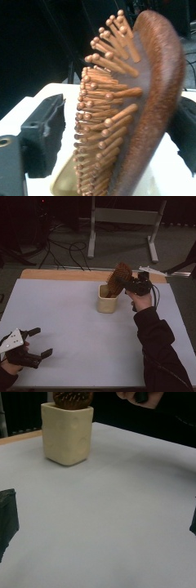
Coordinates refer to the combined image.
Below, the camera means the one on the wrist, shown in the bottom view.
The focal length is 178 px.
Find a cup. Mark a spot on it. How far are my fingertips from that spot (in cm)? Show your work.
Where the fingertips would meet: pixel (103, 502), depth ≈ 11.4 cm
Cup: pixel (67, 432), depth ≈ 32.6 cm
Ahead = object depth − fingertip depth = 32.6 − 11.4 = 21.2 cm
Right of the fingertips ≈ -4.8 cm
Down from the fingertips ≈ -11.4 cm
Straight-line distance = √(ahead² + right² + down²) = √(21.2² + (-4.8)² + (-11.4)²) = 24.5 cm
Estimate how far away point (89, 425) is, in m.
0.356
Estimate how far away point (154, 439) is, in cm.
58.5
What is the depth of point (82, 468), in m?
0.372
